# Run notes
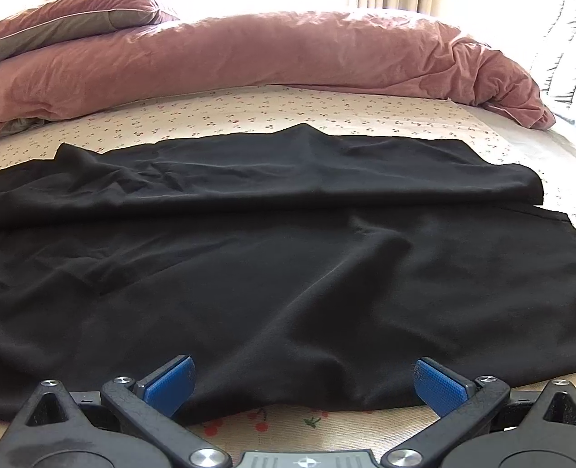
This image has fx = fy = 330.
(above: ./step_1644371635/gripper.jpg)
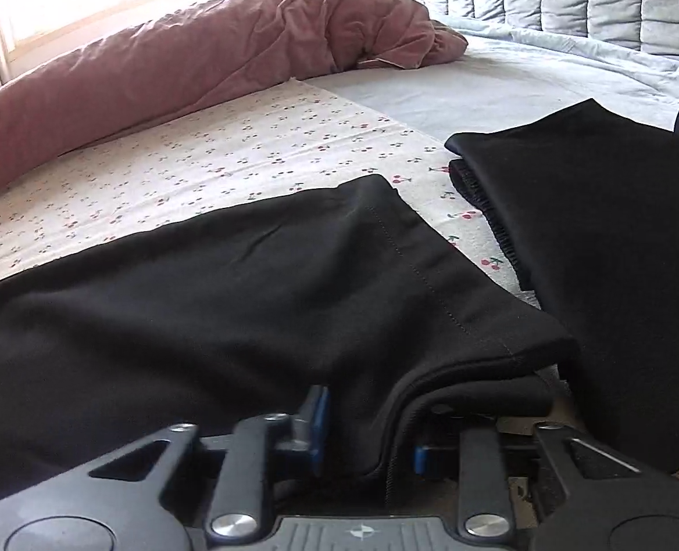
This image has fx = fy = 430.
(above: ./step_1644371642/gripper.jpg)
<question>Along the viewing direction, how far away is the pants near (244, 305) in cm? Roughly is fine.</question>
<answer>19 centimetres</answer>
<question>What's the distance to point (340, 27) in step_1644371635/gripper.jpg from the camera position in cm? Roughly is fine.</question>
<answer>62 centimetres</answer>
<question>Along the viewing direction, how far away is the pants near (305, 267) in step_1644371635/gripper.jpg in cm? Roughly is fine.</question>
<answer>23 centimetres</answer>
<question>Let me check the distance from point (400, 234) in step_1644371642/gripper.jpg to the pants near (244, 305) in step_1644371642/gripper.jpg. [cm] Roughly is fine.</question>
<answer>8 centimetres</answer>
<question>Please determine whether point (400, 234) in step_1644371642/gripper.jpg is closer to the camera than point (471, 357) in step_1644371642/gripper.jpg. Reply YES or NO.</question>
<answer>NO</answer>
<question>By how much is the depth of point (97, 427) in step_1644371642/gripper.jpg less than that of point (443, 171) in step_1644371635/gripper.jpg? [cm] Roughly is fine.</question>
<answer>24 centimetres</answer>
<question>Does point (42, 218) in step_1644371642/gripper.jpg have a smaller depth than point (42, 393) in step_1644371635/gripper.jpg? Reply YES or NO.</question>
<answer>NO</answer>
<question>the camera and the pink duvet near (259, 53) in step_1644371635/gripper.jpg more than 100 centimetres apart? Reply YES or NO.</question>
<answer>NO</answer>
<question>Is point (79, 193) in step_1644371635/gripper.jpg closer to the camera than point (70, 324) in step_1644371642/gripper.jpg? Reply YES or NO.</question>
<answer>NO</answer>
